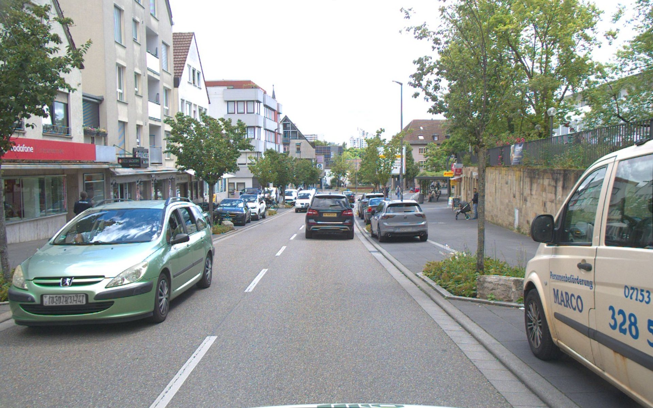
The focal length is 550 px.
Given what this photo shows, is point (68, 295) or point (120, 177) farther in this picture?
point (120, 177)

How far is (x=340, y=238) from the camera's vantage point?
72.4 ft

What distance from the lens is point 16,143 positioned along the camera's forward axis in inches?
380

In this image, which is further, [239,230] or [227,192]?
[227,192]

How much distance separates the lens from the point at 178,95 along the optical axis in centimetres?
3796

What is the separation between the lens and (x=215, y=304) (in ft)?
26.3

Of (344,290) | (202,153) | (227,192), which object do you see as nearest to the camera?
(344,290)

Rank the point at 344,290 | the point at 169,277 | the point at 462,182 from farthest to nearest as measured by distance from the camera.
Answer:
the point at 462,182
the point at 344,290
the point at 169,277

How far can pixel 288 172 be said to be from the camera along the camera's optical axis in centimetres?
5737

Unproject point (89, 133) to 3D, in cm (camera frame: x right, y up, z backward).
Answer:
(-1058, 281, -2402)

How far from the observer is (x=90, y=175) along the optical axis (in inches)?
977

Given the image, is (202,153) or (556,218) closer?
(556,218)

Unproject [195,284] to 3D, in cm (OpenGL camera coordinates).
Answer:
(-211, -123, -847)

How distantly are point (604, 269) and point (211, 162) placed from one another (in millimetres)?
23003

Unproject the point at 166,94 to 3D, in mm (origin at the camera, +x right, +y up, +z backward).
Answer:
(-11183, 6848, -37135)

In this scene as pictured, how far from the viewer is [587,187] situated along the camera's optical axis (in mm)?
4579

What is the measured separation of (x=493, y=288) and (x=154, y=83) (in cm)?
3090

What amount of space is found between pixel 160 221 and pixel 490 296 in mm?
5263

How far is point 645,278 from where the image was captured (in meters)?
3.29

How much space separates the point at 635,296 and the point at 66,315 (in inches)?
243

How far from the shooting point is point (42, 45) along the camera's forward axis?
941cm

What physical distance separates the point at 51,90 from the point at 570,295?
8.07 metres

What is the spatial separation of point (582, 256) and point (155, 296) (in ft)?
16.1
